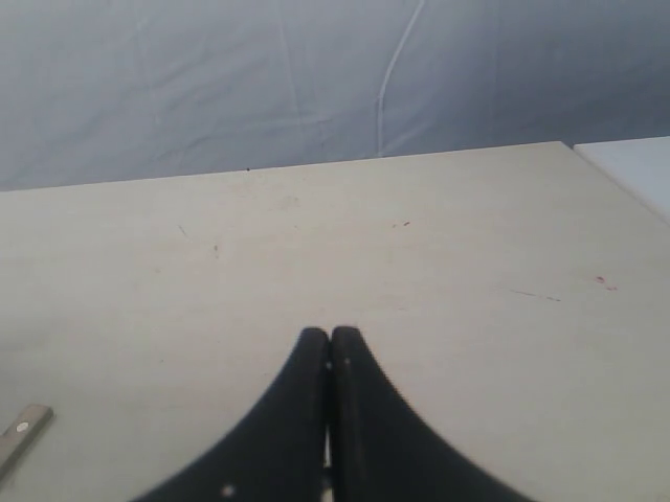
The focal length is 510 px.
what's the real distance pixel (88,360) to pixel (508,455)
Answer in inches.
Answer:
11.9in
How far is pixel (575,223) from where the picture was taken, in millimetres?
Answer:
531mm
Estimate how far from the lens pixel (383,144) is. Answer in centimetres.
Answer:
85.1cm
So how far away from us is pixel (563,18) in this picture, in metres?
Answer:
0.772m
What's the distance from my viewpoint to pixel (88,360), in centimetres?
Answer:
39.3cm
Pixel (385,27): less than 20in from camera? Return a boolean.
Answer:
false
